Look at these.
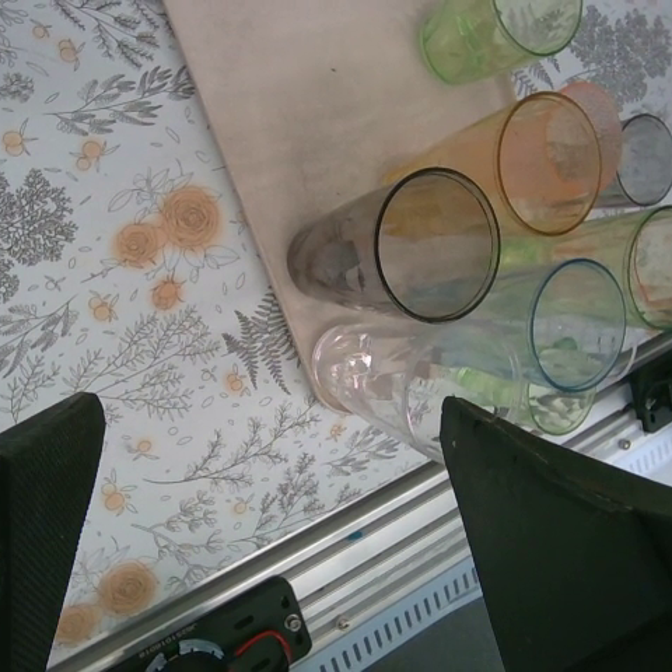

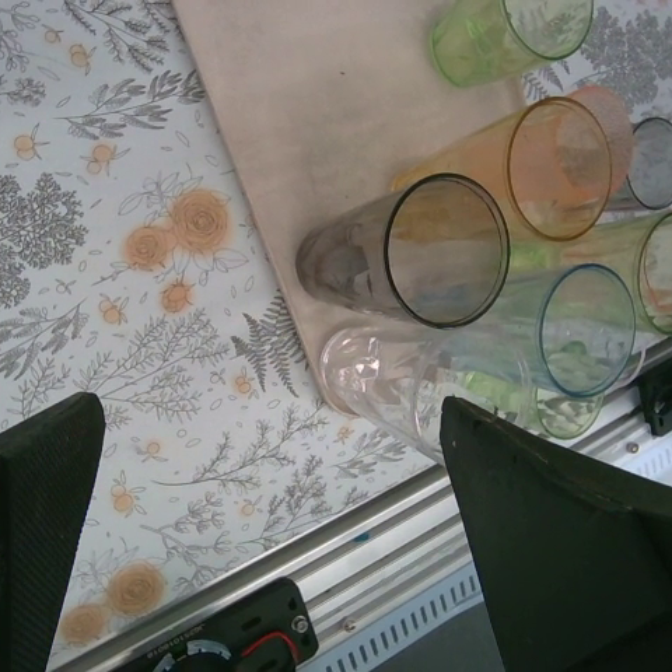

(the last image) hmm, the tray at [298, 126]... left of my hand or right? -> Confirmed: right.
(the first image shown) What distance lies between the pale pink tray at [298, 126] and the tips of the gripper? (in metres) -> The gap is 0.313 m.
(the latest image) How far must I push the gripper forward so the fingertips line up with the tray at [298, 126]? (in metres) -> Roughly 0.299 m.
